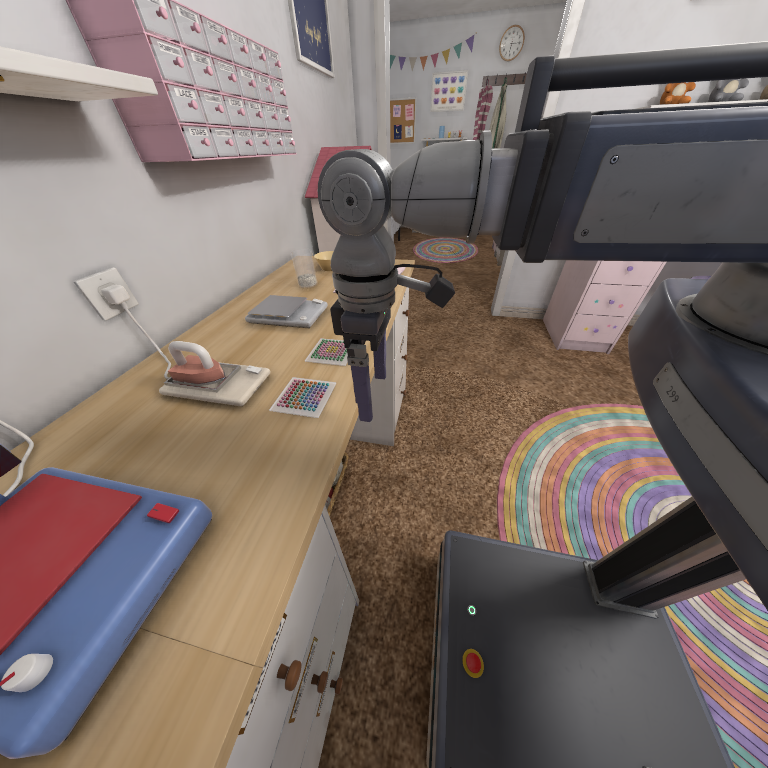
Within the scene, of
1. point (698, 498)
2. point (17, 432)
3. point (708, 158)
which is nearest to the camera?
point (708, 158)

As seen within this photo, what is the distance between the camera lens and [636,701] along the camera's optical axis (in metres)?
0.585

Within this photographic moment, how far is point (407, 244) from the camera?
14.147ft

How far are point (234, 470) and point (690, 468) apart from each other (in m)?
0.531

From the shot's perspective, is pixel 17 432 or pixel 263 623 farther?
pixel 17 432

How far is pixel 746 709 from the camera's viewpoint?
2.415 ft

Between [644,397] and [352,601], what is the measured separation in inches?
34.96

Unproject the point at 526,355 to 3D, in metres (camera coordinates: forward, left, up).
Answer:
(1.991, -1.038, 0.208)

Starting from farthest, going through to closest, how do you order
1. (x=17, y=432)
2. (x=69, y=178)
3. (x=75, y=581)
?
(x=69, y=178) > (x=17, y=432) > (x=75, y=581)

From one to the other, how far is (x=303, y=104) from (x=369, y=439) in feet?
5.139

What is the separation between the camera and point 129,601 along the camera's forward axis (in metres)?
0.266

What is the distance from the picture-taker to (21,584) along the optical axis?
0.884 feet

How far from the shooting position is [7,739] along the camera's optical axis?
0.202 m

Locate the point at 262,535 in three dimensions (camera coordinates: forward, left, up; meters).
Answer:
(0.351, 0.156, -0.195)

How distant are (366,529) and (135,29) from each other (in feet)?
4.650

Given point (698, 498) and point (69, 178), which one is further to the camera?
point (69, 178)

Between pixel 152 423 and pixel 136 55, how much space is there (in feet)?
2.224

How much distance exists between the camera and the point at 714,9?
1296 mm

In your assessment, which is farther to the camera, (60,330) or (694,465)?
(60,330)

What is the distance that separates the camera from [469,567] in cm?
78.0

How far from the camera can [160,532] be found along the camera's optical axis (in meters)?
0.309

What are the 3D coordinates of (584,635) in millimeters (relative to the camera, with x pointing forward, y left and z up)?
(666, -488, -613)

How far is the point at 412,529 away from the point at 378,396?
0.560 m
